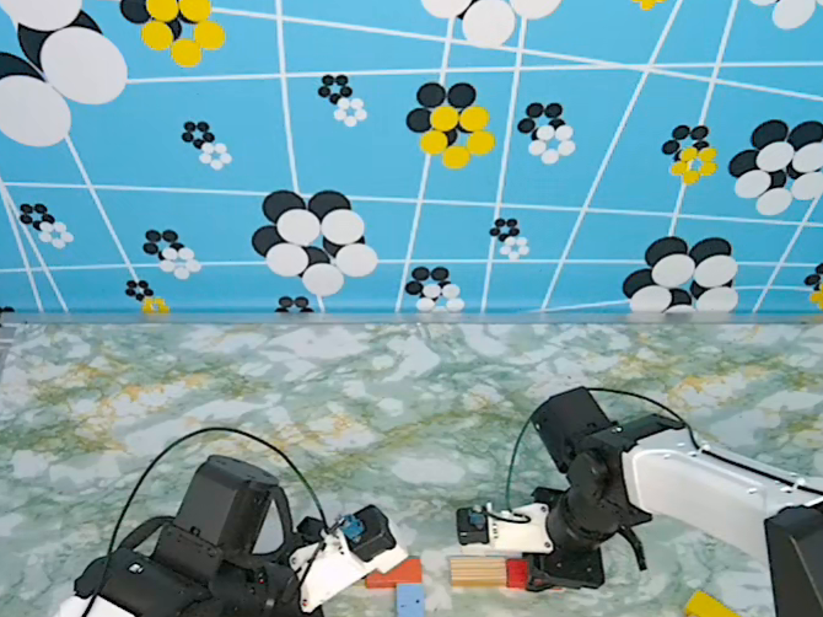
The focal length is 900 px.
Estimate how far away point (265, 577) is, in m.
0.696
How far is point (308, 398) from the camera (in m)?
1.148
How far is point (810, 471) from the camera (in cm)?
107.1
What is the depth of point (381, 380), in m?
1.165
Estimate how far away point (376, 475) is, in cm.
107.3
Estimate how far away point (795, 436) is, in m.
1.102
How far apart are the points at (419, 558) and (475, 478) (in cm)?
13.2
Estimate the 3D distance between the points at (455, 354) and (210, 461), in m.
0.586
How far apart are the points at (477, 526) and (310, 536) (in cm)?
19.9
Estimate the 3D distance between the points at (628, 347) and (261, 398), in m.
0.491
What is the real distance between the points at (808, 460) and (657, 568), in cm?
24.8
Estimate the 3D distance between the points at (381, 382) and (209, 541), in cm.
55.6
